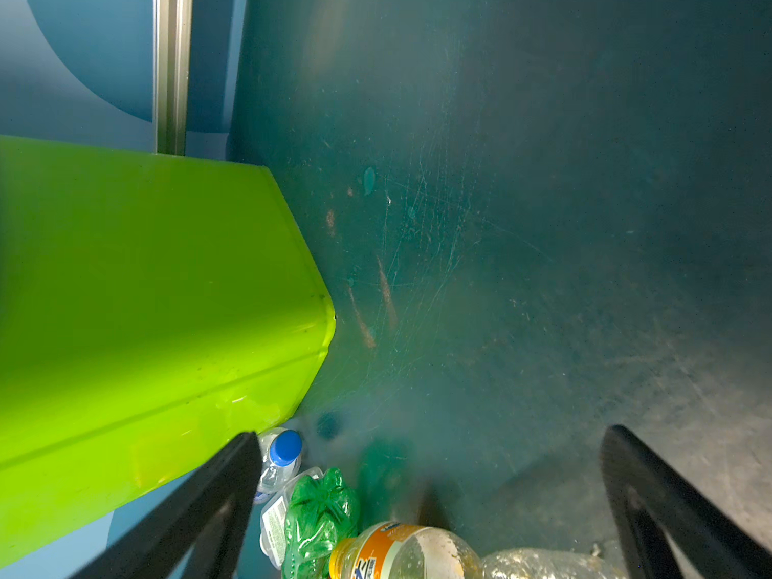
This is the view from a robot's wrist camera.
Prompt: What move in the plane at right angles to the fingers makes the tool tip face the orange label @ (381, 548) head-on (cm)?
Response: left by 2.1, down by 17.7

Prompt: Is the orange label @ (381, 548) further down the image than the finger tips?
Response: yes

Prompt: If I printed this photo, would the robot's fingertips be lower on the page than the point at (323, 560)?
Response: no

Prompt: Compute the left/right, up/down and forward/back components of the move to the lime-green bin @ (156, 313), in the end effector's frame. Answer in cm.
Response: left by 17.8, down by 5.6, forward by 13.6

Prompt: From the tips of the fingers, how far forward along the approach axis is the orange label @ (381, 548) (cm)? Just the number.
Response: 5.9

